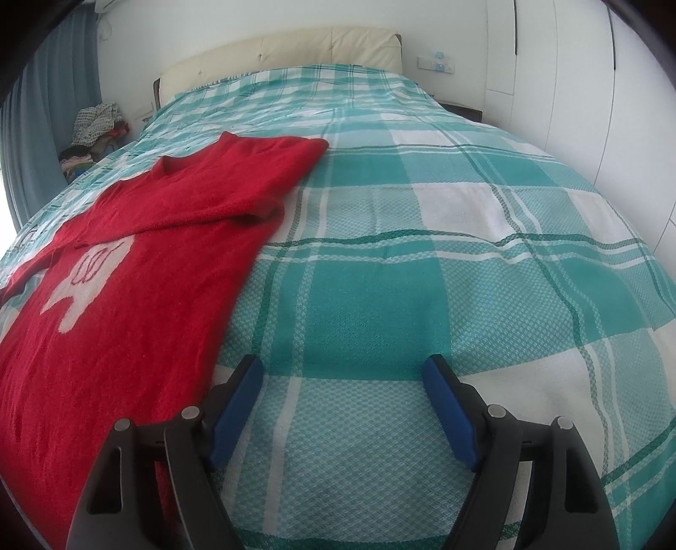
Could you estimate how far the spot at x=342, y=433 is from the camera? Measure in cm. 9
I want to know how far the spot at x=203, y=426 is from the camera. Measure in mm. 64
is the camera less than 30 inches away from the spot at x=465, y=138 Yes
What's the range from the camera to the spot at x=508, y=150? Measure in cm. 25
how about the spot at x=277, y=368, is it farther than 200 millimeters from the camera No
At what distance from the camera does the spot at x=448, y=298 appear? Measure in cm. 12
